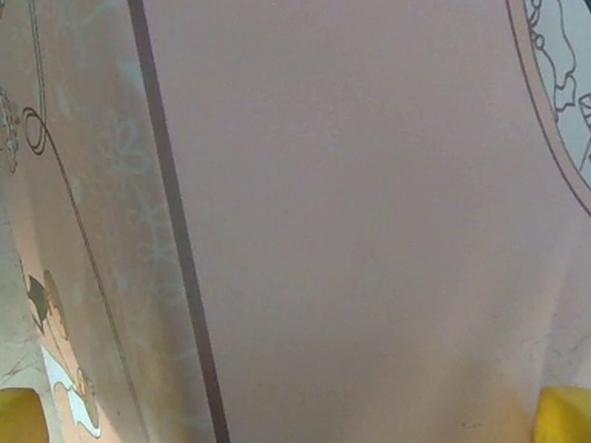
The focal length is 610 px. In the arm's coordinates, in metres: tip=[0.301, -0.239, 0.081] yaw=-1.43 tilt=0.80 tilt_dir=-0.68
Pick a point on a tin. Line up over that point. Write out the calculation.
Tin: at (337, 129)
Where the gripper would land: (287, 421)
Offset right in the image ≈ -0.009 m, after correcting for the viewing angle (in raw pixels, the point is right of the landing spot)
Offset up in the image ≈ 0.041 m
Image right, in the arm's axes = (cos(yaw), sin(yaw)) = (cos(-1.43), sin(-1.43)) = (0.140, -0.990)
Image up, in the arm's axes = (-sin(yaw), cos(yaw)) = (0.990, 0.140)
Move = offset right × image right + offset up × image up = -0.009 × (0.140, -0.990) + 0.041 × (0.990, 0.140) = (0.039, 0.015) m
Goal = tip + move = (0.301, -0.239) + (0.039, 0.015) = (0.340, -0.224) m
Distance to move = √(0.039² + 0.015²) = 0.042 m
Lined up already (within 0.02 m)? 0.042 ≥ 0.02, so no
